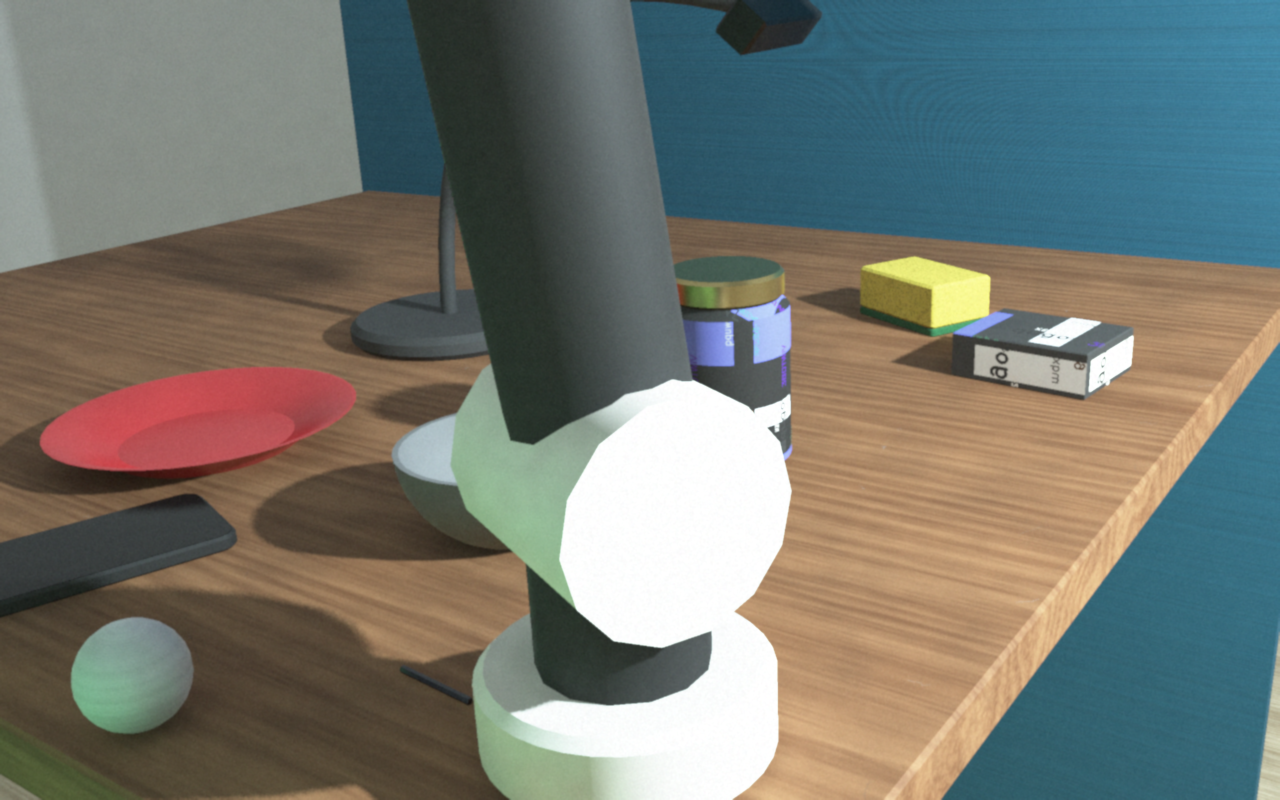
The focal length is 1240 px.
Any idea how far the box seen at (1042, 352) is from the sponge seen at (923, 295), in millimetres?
145

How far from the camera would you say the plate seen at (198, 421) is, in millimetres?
797

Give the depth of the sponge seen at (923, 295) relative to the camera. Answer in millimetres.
904

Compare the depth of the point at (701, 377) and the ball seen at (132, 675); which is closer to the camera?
ball seen at (132, 675)

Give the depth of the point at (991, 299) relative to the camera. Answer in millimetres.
996

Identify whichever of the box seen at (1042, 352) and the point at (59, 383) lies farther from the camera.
point at (59, 383)

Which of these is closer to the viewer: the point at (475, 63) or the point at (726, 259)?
point at (475, 63)

